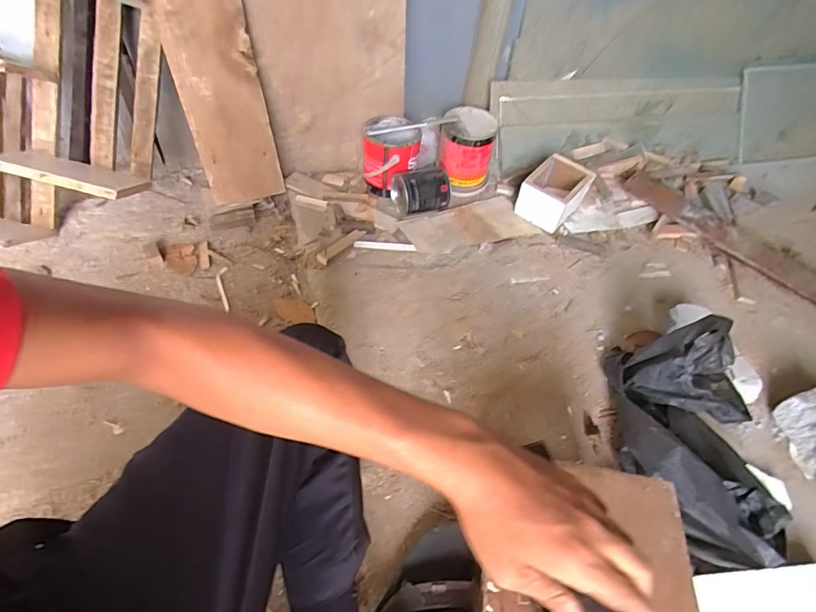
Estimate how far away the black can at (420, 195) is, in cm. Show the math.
Opposite edges: (390, 196), (450, 186)
True span ~ 15.5 cm
Span in pixels = sqrt((450 - 390)**2 + (196 - 186)**2) = 61 px
Focal length ~ 450 px
Depth = focal length * true span / span in pixels = 450 * 15.5 / 61 = 114.3 cm
